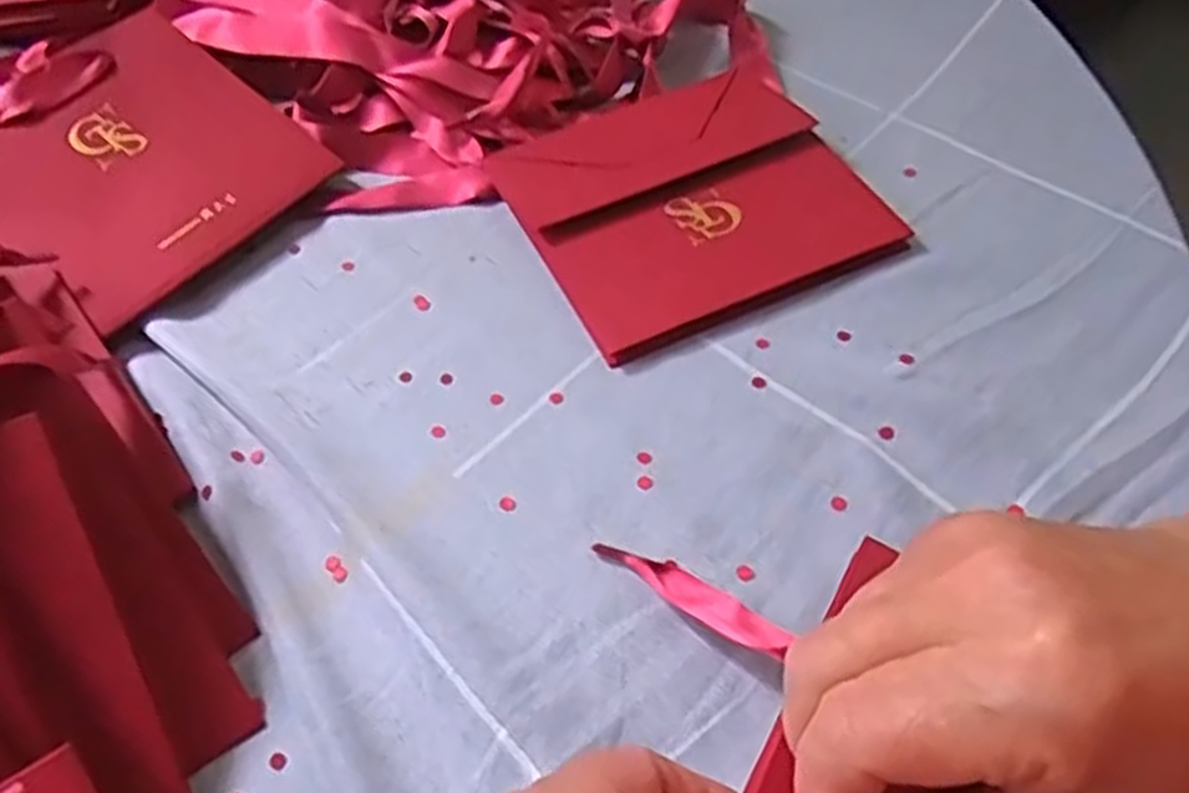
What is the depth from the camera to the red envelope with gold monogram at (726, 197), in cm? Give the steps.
Edges: (488, 162), (912, 235)
Physical size across the view ≈ 18.9 cm
Apparent size = √((912 − 488)² + (235 − 162)²) = 430 px
Focal length ≈ 950 px
Distance = focal length × physical size / apparent size = 950 × 18.9 / 430 = 41.8 cm
